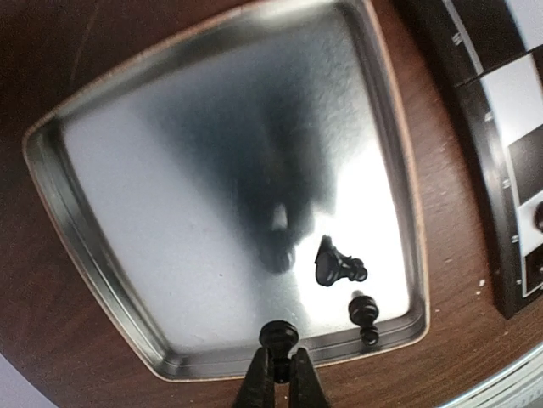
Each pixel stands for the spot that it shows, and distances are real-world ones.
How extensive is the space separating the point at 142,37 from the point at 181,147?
0.054m

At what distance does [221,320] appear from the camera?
0.488ft

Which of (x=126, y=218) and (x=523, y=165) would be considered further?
(x=126, y=218)

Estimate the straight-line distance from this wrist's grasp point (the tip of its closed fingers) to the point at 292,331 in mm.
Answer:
13

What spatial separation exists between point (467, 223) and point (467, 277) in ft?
0.116

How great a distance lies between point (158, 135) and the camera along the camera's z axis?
0.114m

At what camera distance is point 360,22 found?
0.090 metres

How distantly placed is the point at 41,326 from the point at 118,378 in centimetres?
8.0

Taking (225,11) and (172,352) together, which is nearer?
(225,11)

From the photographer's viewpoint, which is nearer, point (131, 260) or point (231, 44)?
point (231, 44)

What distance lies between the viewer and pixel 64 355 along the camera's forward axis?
18.2cm

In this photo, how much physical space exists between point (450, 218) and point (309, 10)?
113 millimetres

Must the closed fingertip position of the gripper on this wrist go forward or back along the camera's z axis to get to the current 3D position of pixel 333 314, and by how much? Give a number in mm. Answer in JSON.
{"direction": "forward", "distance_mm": 51}

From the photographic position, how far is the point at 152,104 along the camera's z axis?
10.9 cm

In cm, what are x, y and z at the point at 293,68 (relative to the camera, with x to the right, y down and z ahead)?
(0.5, -5.6, 10.2)

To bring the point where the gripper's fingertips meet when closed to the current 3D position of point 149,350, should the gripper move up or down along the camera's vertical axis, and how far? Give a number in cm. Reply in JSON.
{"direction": "down", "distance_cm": 3.4}

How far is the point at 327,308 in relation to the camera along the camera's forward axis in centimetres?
14.2

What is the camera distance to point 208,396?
181 mm

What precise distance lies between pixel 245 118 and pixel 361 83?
0.159ft

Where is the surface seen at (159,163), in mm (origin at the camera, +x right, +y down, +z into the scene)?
(-53, -22, 119)

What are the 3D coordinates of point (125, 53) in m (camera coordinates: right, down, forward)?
(-0.068, -0.070, 0.101)

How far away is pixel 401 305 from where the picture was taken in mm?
140

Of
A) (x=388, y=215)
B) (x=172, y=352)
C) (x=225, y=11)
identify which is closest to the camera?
(x=225, y=11)

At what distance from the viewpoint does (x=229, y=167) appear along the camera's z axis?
11.8 centimetres

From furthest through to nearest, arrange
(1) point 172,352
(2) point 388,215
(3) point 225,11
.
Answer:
(1) point 172,352, (2) point 388,215, (3) point 225,11

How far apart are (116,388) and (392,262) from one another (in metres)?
0.244

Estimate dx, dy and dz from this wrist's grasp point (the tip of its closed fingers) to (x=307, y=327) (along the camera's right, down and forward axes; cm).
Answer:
(1.4, 1.0, 5.5)
